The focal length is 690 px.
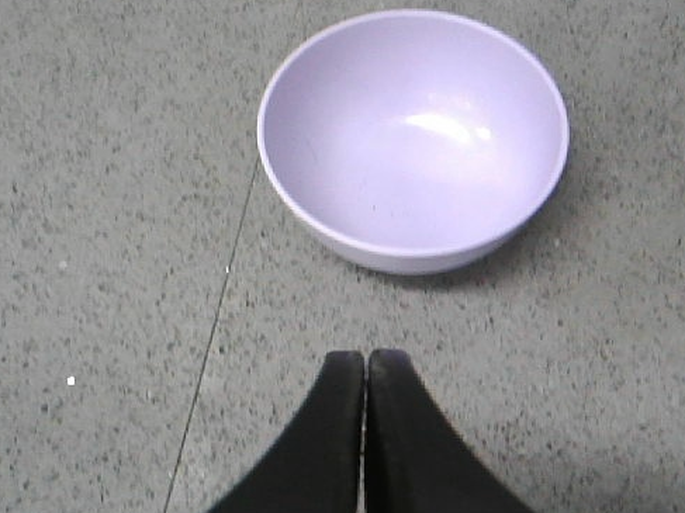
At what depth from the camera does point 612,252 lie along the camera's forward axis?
0.325 metres

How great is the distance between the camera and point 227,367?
1.010 feet

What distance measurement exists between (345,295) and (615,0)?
0.251m

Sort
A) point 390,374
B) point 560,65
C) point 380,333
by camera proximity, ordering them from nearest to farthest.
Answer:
point 390,374
point 380,333
point 560,65

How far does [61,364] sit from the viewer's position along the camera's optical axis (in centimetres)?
31.3

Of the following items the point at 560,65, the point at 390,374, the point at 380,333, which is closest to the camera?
the point at 390,374

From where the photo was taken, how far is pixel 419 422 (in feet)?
0.302

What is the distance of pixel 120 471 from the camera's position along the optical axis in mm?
289

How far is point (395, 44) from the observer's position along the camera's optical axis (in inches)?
13.13

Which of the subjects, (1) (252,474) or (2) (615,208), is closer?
(1) (252,474)

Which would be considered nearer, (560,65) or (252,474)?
(252,474)

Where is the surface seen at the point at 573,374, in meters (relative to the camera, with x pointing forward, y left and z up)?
(0.298, -0.098, -0.050)

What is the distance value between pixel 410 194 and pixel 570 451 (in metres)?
0.134

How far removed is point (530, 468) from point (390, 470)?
21.8 centimetres

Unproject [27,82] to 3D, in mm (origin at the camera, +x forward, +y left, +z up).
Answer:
(397, 176, 98)

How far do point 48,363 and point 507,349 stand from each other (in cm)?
20.0

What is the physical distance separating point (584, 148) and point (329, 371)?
0.944ft

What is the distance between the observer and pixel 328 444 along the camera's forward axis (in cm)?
8.7

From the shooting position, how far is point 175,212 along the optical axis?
349 mm

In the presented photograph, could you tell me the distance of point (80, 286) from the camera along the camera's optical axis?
332 millimetres

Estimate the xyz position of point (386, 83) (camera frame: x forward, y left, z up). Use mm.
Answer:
(343, -22, 86)

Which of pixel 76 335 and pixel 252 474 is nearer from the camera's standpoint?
pixel 252 474

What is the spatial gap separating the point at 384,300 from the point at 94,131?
184mm
